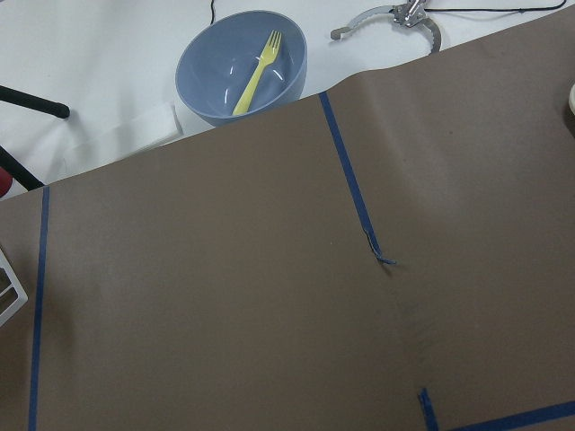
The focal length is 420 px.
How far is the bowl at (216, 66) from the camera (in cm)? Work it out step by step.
Actual size: about 19.4 cm
Edge pixels: (176, 87), (305, 43)
Size in the image = sqrt((305 - 176)^2 + (87 - 43)^2) = 136 px
Depth = focal length * actual size / size in the image = 420 * 19.4 / 136 = 59.9 cm
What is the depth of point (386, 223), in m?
0.44
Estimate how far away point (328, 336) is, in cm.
40.8
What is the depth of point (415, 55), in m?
0.64
